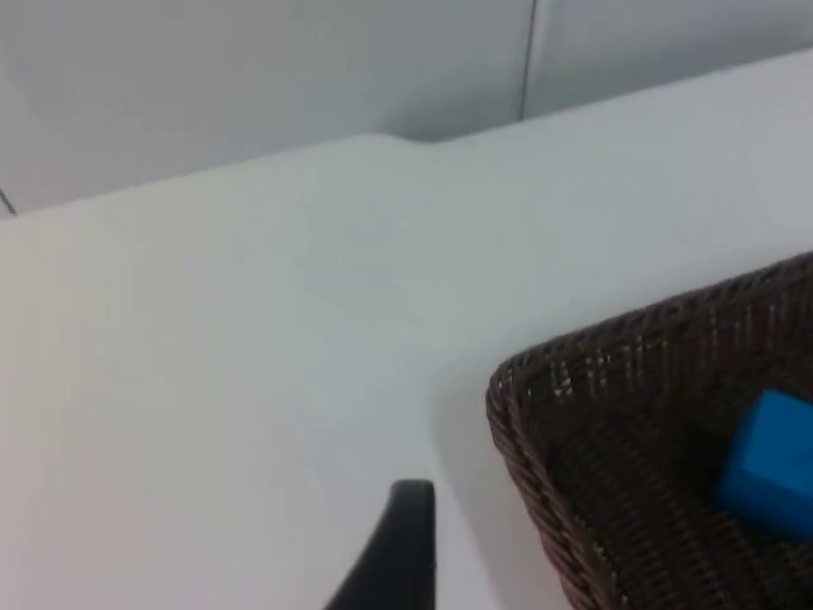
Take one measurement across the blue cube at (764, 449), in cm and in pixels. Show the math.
True span ~ 7.2 cm
Endpoints: (764, 390), (764, 528)
Apparent span = 528 - 390 = 138 px
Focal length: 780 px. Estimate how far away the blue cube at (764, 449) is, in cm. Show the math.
Distance = focal length * true span / apparent span = 780 * 7.2 / 138 = 40.7 cm
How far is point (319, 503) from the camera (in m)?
0.446
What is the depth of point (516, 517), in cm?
43.9
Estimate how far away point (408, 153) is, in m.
0.600
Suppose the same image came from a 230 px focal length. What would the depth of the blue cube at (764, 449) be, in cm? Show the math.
Distance = focal length * true span / apparent span = 230 * 7.2 / 138 = 12.0 cm
